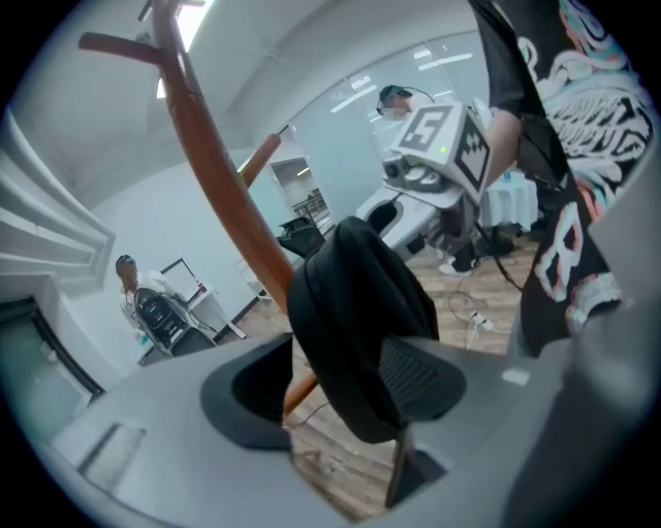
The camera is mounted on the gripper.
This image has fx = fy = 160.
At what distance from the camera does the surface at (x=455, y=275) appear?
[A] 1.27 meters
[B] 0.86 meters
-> A
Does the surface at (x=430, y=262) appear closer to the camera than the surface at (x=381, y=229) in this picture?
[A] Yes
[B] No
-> B
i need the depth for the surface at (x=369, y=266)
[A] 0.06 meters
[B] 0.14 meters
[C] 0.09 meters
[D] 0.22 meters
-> C
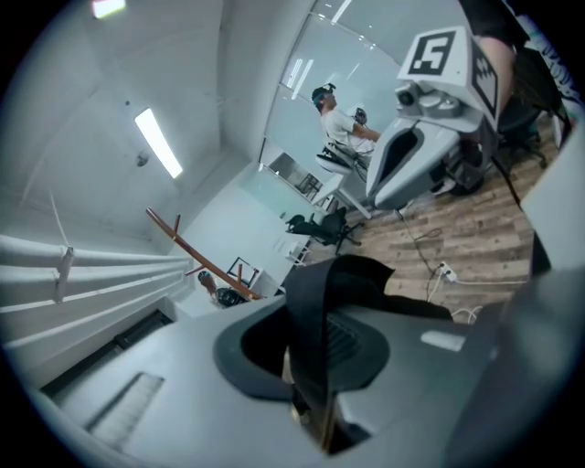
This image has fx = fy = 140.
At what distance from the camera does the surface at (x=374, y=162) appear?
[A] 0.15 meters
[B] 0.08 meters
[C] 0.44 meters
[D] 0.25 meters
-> A
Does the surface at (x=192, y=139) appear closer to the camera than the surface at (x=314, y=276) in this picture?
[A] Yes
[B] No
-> B
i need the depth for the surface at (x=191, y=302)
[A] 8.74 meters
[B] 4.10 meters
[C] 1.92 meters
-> C
